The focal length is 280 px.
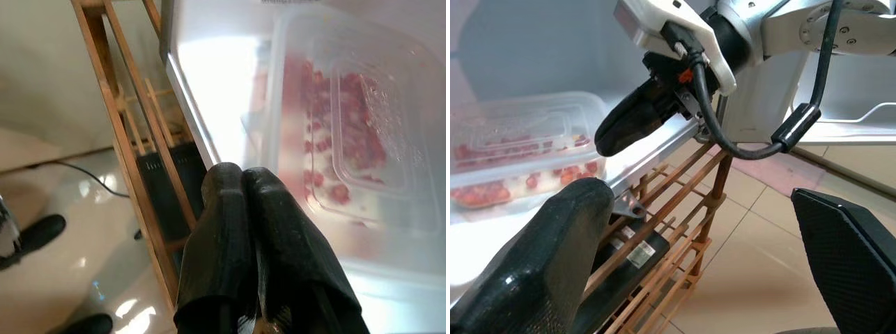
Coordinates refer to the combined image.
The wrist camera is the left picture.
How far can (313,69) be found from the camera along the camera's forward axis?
0.183 m

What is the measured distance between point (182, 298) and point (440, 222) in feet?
0.538

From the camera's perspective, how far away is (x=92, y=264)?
2.293 feet

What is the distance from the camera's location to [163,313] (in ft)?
2.295

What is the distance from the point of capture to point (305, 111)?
0.170 m

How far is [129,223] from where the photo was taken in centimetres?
75.4

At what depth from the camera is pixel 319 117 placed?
16.9cm

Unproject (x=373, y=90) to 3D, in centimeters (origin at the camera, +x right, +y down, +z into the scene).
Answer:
(9.9, -4.8, 18.5)

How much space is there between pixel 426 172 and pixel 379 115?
0.143ft

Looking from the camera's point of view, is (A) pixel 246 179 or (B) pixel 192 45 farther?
(B) pixel 192 45

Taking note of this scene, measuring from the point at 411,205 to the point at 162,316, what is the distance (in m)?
0.695

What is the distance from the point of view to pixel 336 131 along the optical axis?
167 millimetres

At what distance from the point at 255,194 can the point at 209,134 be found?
10.2 centimetres

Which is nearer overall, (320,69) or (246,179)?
(246,179)

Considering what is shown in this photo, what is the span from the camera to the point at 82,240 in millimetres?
714

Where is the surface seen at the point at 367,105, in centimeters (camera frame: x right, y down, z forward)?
(9.3, -3.7, 18.0)

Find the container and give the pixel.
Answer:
(348, 118)

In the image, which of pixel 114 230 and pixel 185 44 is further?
pixel 114 230
